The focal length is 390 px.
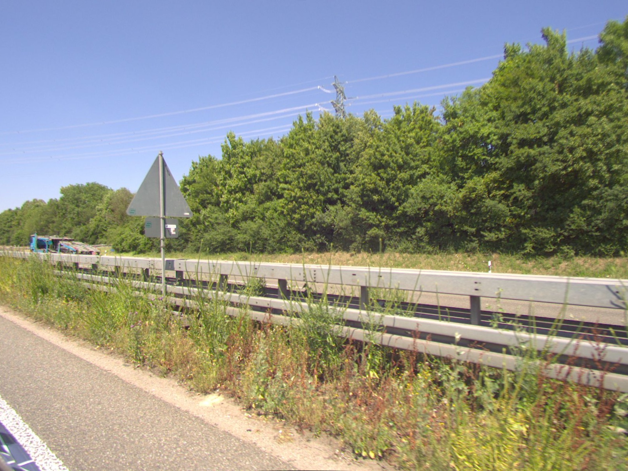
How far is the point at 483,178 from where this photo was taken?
26.6m

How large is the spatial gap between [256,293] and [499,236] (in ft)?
59.5

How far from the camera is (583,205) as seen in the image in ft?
69.9

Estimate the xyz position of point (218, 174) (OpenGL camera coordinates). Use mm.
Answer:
(-11793, 7324, -48175)

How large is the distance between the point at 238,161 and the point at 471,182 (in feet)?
84.9

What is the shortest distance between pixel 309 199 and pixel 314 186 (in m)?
2.17

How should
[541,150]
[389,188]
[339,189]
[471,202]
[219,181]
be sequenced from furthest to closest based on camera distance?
[219,181] > [339,189] > [389,188] > [471,202] > [541,150]

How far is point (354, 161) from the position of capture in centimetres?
3505

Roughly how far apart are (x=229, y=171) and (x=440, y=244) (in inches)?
981

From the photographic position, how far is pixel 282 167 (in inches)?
1484

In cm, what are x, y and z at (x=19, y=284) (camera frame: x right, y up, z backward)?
(-733, -119, -958)

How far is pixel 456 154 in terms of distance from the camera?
91.9ft

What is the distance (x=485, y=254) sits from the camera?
83.4 feet

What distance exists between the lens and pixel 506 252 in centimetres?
2469

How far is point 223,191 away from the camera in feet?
139

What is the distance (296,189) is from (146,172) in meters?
29.0

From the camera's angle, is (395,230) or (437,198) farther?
(395,230)

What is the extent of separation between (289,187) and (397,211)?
39.9 feet

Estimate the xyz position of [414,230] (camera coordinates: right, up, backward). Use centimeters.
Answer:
(730, 33, -2866)

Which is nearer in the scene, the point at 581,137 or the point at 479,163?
the point at 581,137

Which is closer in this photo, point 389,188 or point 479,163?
point 479,163

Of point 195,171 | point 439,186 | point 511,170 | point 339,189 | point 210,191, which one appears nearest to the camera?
point 511,170

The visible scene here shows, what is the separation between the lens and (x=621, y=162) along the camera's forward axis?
21951mm
